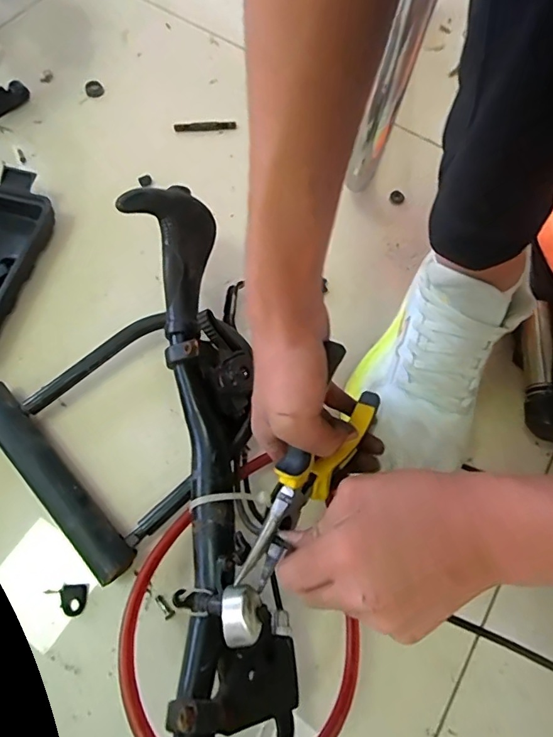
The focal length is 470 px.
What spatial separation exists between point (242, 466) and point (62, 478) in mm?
139

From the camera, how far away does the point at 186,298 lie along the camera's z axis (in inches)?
14.91

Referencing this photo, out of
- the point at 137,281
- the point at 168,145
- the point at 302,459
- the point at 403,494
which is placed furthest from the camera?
the point at 168,145

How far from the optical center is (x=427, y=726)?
338mm

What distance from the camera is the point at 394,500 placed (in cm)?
24.3

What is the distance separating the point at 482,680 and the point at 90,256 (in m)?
0.50

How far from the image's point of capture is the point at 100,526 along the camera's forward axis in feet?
1.16

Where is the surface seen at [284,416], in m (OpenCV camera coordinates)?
(0.004, 0.026, 0.255)

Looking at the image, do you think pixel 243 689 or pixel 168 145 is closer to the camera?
pixel 243 689

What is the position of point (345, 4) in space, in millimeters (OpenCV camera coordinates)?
(30, -159, 203)

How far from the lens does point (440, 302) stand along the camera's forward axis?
1.124 feet

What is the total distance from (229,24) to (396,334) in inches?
19.51

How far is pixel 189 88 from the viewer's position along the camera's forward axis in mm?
568

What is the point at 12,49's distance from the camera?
0.56 meters

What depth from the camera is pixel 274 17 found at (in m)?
0.21

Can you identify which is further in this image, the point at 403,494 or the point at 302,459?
the point at 302,459

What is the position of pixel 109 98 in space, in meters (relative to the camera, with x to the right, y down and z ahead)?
(-0.200, -0.325, 0.560)

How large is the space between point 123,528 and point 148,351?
0.527 feet

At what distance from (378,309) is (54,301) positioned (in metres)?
0.32

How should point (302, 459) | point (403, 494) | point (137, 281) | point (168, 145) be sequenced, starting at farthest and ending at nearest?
point (168, 145) → point (137, 281) → point (302, 459) → point (403, 494)

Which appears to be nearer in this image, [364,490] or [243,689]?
[364,490]

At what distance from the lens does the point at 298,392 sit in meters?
0.26

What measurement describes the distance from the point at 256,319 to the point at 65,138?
0.42 meters
